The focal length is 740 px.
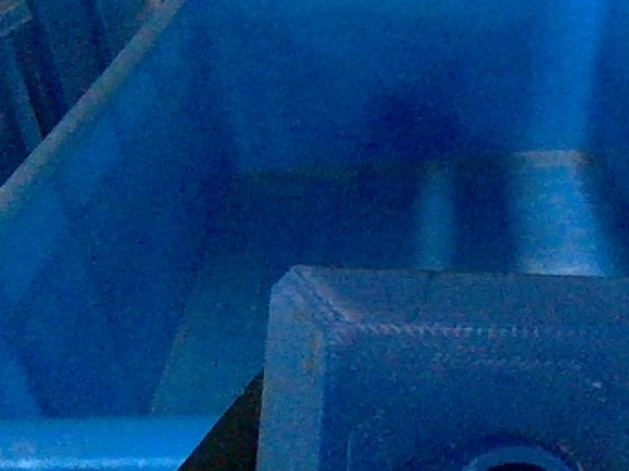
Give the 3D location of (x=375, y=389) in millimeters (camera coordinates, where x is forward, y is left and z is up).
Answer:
(63, -5, -13)

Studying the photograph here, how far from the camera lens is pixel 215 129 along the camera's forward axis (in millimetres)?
556

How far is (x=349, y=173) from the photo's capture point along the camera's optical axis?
1.949 ft

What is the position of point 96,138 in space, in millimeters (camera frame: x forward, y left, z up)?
(359, 101, 46)

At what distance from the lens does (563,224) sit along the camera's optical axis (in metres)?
0.503

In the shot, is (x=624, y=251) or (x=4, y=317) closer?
(x=4, y=317)

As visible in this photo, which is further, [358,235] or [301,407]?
[358,235]

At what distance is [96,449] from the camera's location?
18.1 cm

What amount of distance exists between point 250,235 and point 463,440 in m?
0.481

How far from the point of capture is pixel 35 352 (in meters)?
0.292

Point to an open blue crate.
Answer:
(391, 61)

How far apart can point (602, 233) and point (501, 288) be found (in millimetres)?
459

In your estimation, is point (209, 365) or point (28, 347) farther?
point (209, 365)

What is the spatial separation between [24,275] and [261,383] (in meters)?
0.232

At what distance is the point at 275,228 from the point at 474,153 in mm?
171

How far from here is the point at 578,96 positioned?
21.44 inches

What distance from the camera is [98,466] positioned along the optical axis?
0.180 metres

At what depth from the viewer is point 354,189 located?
57.5 centimetres
